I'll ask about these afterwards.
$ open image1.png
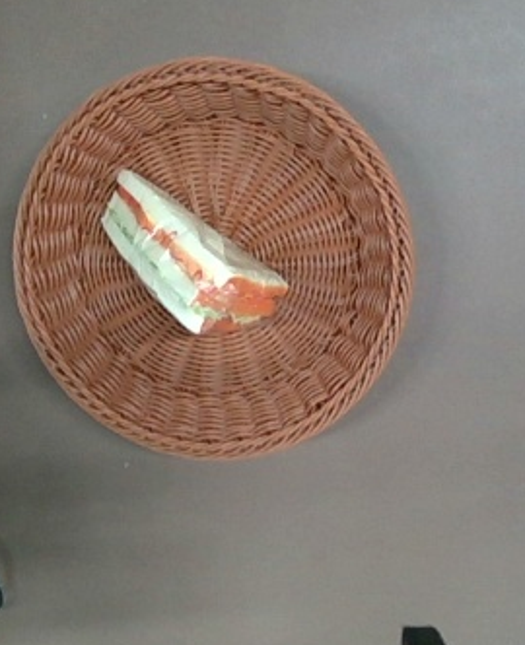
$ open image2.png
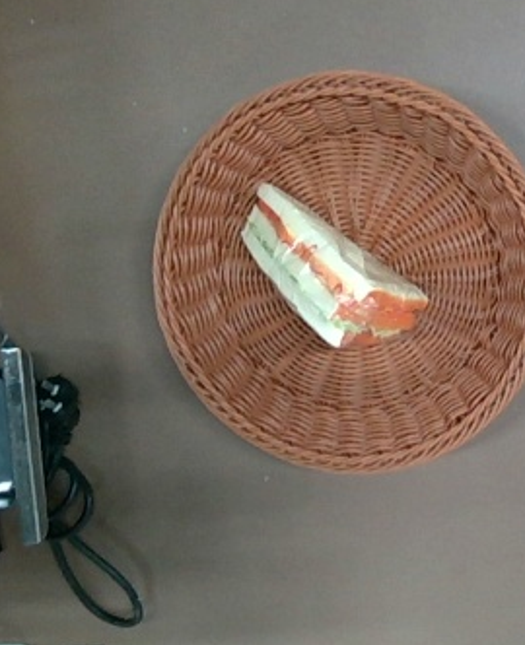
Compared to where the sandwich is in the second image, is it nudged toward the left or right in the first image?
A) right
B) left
B)

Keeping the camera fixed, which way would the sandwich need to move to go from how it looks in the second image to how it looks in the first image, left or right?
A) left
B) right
A)

